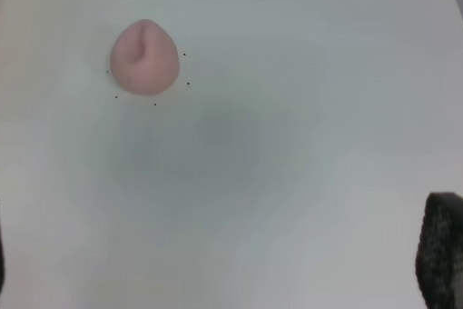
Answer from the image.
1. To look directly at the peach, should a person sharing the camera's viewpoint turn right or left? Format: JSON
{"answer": "left"}
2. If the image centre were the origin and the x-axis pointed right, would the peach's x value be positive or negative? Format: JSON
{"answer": "negative"}
